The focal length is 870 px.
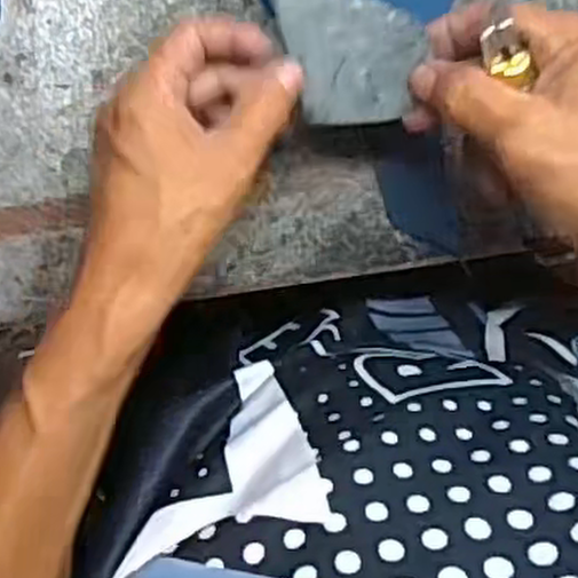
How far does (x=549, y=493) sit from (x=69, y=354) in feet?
0.575

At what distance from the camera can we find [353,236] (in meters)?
0.439

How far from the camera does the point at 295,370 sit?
0.404 meters

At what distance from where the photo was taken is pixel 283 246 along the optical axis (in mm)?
437

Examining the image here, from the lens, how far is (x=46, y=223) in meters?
0.417

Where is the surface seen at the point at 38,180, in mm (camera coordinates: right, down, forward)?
(-125, -54, 418)

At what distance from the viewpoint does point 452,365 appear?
0.387 metres

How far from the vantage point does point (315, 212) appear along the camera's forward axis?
1.429ft

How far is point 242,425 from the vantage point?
38.3cm

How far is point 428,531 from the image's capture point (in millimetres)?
297

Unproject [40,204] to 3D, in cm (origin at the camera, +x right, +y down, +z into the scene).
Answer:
(-12.4, -4.2, 41.8)

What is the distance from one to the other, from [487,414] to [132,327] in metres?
0.139

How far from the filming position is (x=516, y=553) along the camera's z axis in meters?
0.287

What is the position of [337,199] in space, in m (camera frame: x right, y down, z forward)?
(0.023, -0.045, 0.436)
